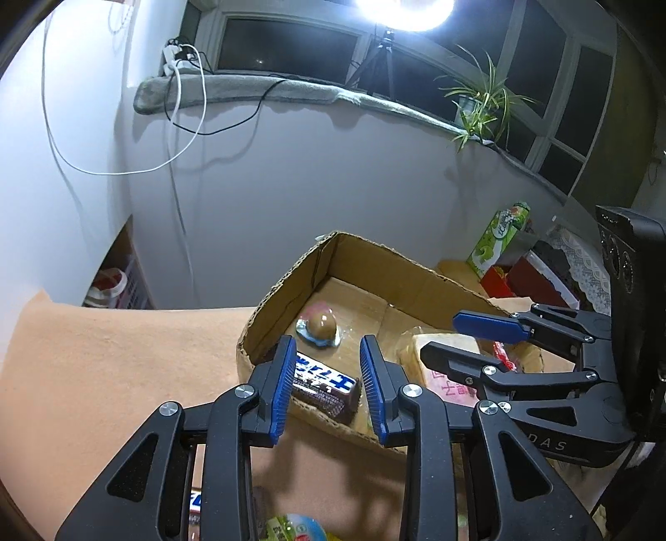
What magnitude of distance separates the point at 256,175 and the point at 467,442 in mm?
575

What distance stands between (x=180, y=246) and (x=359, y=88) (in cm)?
60.0

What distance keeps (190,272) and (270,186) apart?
348 millimetres

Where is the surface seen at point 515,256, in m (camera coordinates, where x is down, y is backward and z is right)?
(-0.072, -0.742, 0.675)

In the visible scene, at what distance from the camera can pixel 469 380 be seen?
11.4 cm

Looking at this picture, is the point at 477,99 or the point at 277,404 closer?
the point at 277,404

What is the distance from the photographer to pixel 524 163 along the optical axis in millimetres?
1451

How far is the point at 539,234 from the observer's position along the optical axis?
881mm

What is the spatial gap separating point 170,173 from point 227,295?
415 mm

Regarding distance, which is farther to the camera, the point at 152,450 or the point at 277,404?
the point at 277,404

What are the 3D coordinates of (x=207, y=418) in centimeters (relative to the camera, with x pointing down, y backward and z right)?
(4.6, -6.6, -3.9)

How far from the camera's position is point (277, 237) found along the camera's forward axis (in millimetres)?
646

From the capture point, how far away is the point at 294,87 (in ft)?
1.31

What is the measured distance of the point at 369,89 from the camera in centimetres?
48.3

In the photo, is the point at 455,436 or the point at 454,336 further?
the point at 454,336

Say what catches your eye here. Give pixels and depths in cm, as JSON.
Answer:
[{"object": "brown chocolate bar", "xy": [323, 385], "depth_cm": 17.0}, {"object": "green carton", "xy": [498, 237], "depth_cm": 74.6}, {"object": "packed braised egg", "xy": [321, 327], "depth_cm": 21.6}, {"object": "open cardboard box", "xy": [287, 291], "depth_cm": 20.2}, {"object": "bagged toast loaf", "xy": [453, 391], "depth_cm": 16.8}]

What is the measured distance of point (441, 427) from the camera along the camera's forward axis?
0.06 metres

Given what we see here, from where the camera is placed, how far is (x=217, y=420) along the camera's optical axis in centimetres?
6.1
